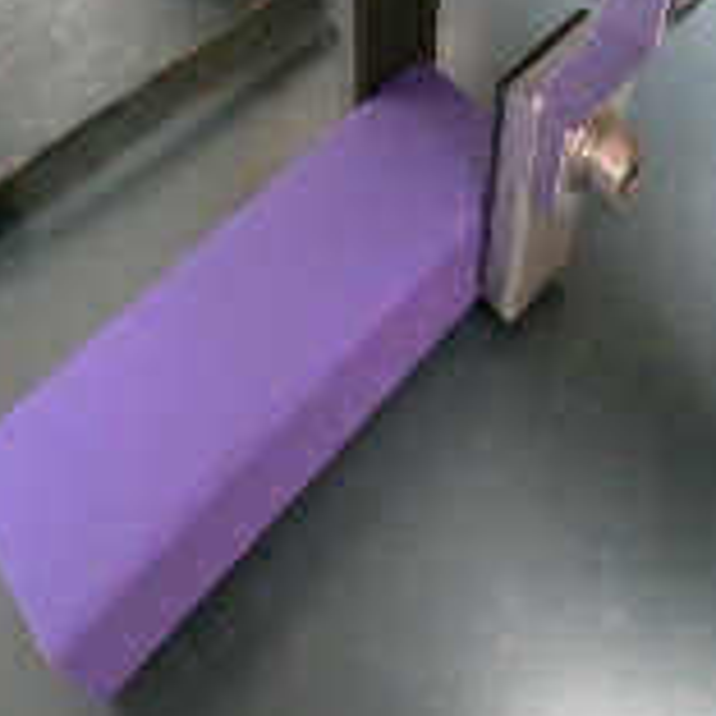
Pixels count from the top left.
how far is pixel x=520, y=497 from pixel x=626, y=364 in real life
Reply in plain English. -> Going straight from pixel x=626, y=364 to pixel x=520, y=497 covers 3.1 cm.
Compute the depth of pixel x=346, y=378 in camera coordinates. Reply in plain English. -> In camera coordinates, pixel x=346, y=378 has a depth of 13.4 cm.
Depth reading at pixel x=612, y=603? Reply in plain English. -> The range from the camera to pixel x=612, y=603 is 11.7 cm.
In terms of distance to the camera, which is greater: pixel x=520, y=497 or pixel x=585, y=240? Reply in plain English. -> Comparing pixel x=520, y=497 with pixel x=585, y=240, the object at greater depth is pixel x=585, y=240.
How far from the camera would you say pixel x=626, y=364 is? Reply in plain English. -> Pixel x=626, y=364 lies at roughly 13.6 cm from the camera.
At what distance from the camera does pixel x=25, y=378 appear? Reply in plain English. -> The distance from the camera to pixel x=25, y=378 is 14.5 cm.
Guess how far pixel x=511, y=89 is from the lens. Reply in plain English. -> From the viewpoint of this photo, pixel x=511, y=89 is 12.2 cm away.
